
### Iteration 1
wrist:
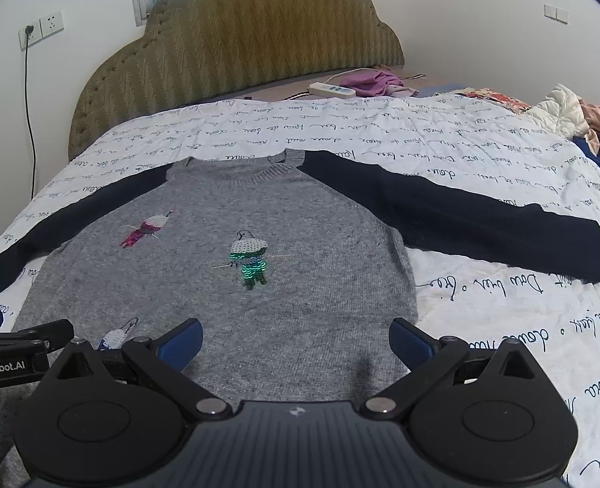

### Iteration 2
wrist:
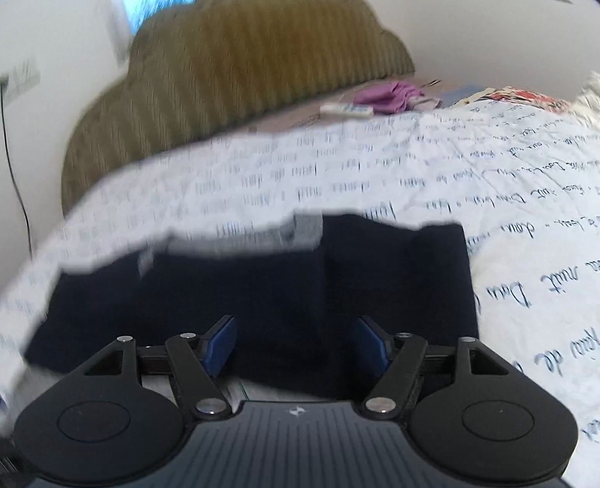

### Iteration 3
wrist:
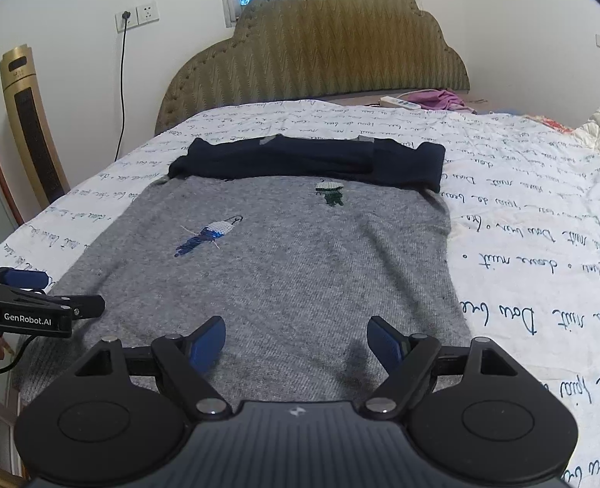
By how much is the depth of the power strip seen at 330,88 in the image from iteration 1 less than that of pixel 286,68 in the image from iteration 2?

15.4 centimeters

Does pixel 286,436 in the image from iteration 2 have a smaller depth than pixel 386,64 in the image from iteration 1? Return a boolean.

true

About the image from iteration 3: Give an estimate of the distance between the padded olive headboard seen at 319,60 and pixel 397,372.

approximately 139.8 centimeters

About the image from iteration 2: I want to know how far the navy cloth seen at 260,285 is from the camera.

approximately 21.1 centimeters

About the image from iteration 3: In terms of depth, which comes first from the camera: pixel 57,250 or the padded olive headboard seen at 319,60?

pixel 57,250

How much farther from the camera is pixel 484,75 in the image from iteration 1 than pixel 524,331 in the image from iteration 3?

120.9 centimeters

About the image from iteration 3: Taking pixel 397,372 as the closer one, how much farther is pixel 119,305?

approximately 14.0 centimeters

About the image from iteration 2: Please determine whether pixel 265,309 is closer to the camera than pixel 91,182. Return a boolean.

true

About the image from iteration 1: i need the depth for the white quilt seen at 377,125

approximately 51.9 centimeters

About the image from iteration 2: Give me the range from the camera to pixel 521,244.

approximately 20.9 centimeters

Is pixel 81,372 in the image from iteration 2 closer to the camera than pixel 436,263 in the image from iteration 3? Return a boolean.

true

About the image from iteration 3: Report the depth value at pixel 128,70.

approximately 81.5 centimeters

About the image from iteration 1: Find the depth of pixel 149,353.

approximately 7.5 centimeters

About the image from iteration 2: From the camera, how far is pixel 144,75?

approximately 72.8 centimeters

